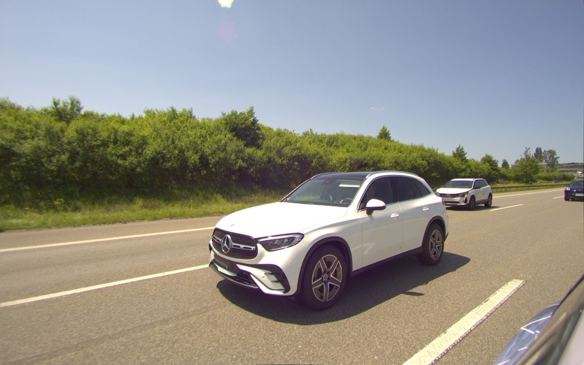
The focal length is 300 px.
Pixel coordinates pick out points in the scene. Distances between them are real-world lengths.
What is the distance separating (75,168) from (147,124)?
7.07 meters

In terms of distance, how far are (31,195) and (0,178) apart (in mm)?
1444

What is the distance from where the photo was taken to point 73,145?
15884 millimetres

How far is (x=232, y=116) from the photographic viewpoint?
84.8ft

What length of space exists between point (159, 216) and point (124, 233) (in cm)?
375

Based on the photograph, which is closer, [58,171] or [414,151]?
[58,171]

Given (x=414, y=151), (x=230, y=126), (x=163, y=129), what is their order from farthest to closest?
(x=414, y=151) > (x=230, y=126) > (x=163, y=129)

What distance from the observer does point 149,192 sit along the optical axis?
1893 centimetres

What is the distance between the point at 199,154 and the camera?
21133 mm

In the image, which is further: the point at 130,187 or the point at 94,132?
the point at 130,187

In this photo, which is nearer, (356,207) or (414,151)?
(356,207)

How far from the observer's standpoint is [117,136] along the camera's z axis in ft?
60.3

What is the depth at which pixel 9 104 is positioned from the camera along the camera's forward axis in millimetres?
18466

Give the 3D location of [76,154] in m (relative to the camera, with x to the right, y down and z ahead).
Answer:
(-11.95, -1.33, 17.04)

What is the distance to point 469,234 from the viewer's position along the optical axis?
825 centimetres

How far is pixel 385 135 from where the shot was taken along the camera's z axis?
178 feet

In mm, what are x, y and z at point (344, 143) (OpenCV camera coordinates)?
(7338, -4482, 39142)

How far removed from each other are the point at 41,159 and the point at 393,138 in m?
49.4

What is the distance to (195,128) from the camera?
78.0 ft

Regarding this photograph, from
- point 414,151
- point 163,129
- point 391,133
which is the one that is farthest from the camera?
point 391,133

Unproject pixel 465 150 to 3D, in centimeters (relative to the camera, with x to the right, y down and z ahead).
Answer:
(3405, -530, 5782)

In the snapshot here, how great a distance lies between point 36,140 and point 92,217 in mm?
7136

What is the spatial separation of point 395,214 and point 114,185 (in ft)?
59.7
